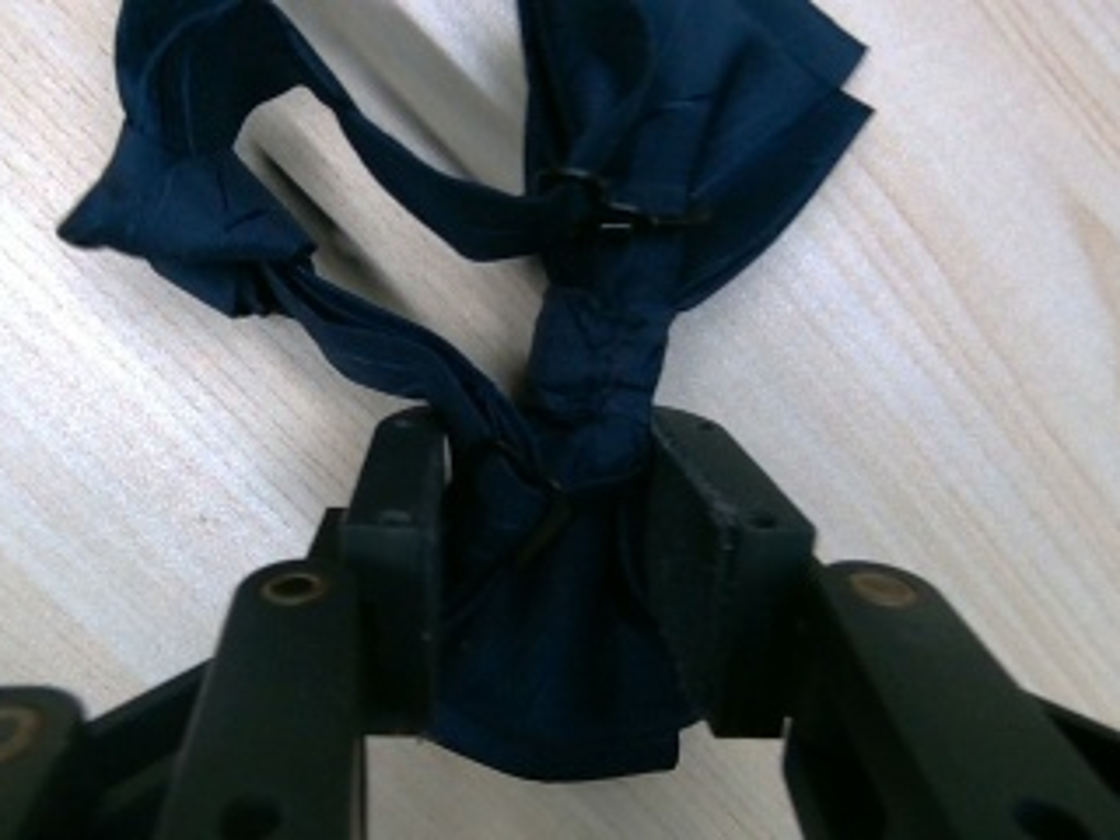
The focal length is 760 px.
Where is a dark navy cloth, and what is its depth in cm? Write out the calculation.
Location: (694, 120)
Opposite edges: (67, 219), (653, 386)
Span in the image = √((653 - 67)² + (386 - 219)²) = 609 px
Actual span ≈ 6.8 cm
Distance = focal length × actual span / span in the image = 760 × 6.8 / 609 = 8.5 cm
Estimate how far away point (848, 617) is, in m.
0.064
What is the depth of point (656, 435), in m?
0.087
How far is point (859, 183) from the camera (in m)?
0.114
